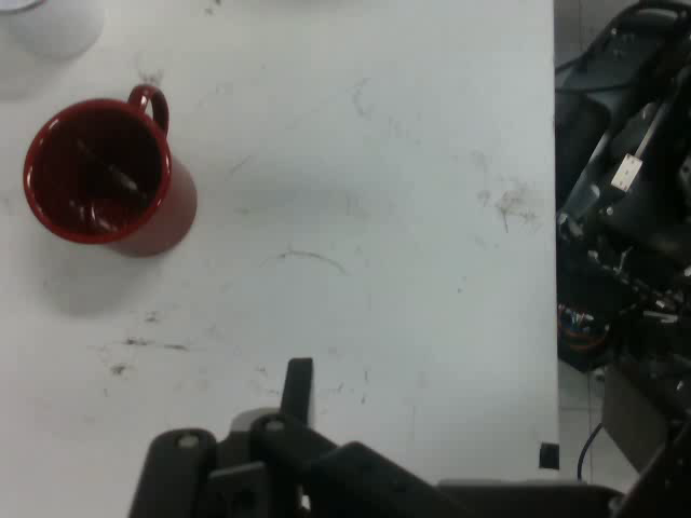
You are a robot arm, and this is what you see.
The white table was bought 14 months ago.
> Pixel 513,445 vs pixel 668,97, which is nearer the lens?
pixel 513,445
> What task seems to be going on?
Possibly reaching for a mug
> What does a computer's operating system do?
It manages the computer's hardware and lets other programs run.
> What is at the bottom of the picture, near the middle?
It is part of a black robot gripper.
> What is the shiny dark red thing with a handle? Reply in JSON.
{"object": "mug"}
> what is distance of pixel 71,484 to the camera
about 49.9 cm
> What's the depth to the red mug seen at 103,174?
about 52.6 cm
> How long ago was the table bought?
14 months ago
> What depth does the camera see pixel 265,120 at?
about 53.8 cm
